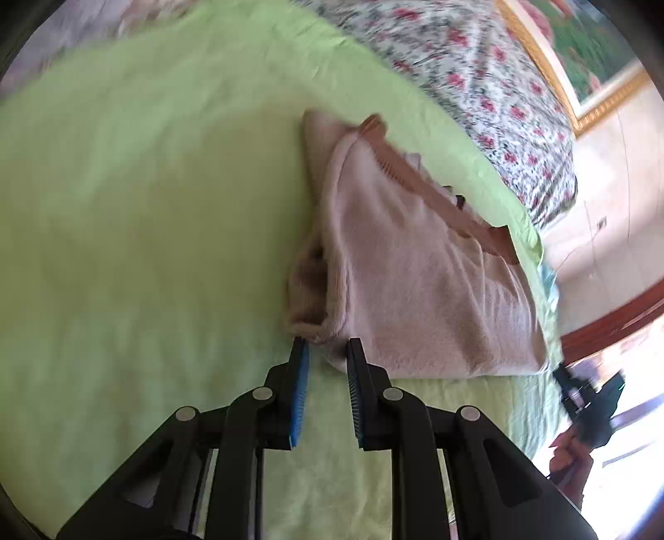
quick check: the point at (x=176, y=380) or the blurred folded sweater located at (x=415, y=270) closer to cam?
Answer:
the point at (x=176, y=380)
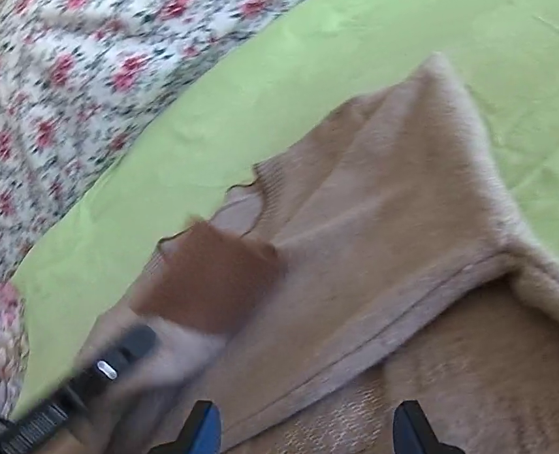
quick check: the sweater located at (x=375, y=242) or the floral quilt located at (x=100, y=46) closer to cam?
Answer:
the sweater
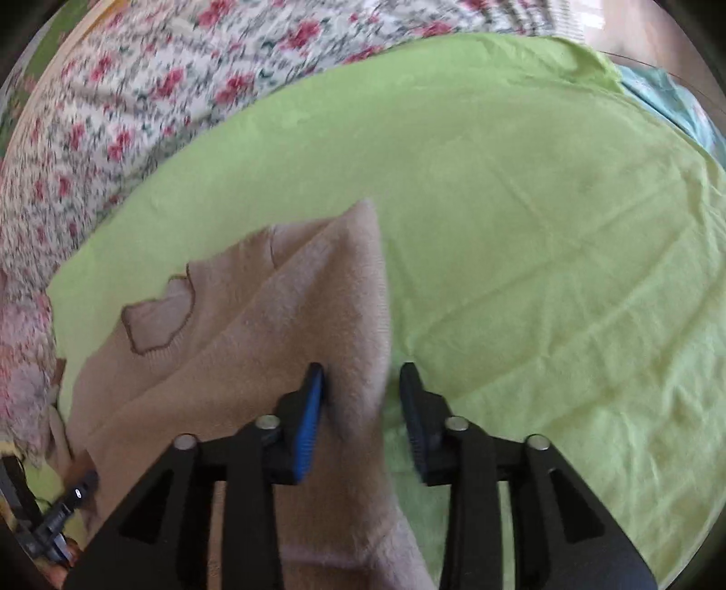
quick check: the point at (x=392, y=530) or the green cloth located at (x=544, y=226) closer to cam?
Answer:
the point at (x=392, y=530)
